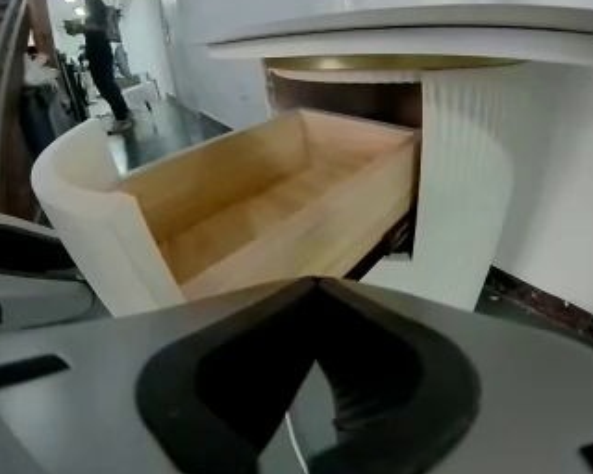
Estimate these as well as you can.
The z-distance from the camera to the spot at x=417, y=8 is 3.9 in.
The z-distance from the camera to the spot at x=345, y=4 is 13.0 in.
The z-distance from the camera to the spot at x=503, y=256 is 29.6 in.
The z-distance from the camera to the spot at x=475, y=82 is 7.8 in.
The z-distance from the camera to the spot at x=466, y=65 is 7.4 in.
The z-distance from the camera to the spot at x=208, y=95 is 84.1 in.
